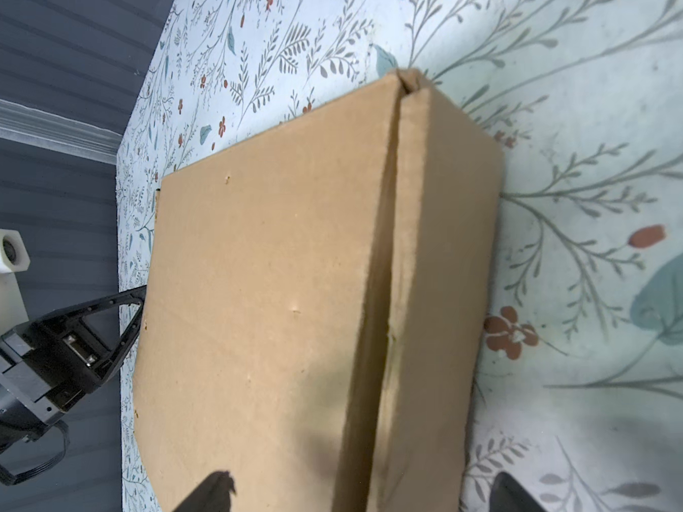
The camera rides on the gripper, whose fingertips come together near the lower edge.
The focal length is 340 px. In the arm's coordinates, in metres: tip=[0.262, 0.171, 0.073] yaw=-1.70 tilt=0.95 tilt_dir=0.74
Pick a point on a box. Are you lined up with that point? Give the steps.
Box: at (314, 310)
Where the gripper would land, going straight down: (368, 484)
Offset right in the image ≈ -0.018 m
Offset up in the image ≈ 0.047 m
Image right, in the arm's axes = (cos(yaw), sin(yaw)) = (cos(-1.70), sin(-1.70)) = (-0.129, -0.992)
Image up, in the arm's axes = (-sin(yaw), cos(yaw)) = (0.992, -0.129)
Move = offset right * image right + offset up * image up = -0.018 * (-0.129, -0.992) + 0.047 * (0.992, -0.129) = (0.049, 0.012) m
Target = tip + move = (0.262, 0.171) + (0.049, 0.012) = (0.311, 0.183) m
Distance to move = sqrt(0.049^2 + 0.012^2) = 0.050 m
Lined up (within 0.02 m)? 0.050 >= 0.02, so no
